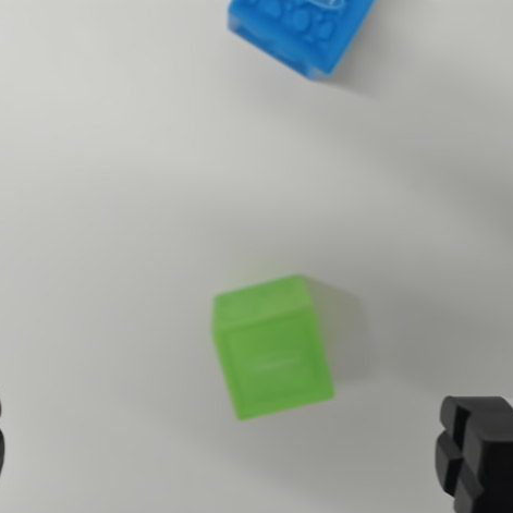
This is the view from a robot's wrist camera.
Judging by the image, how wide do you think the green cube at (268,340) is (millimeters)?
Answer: around 52 millimeters
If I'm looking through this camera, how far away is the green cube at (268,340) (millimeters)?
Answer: around 281 millimeters
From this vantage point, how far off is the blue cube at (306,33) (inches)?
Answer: around 9.7 inches
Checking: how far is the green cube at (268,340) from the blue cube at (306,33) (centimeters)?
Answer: around 14.6 centimeters
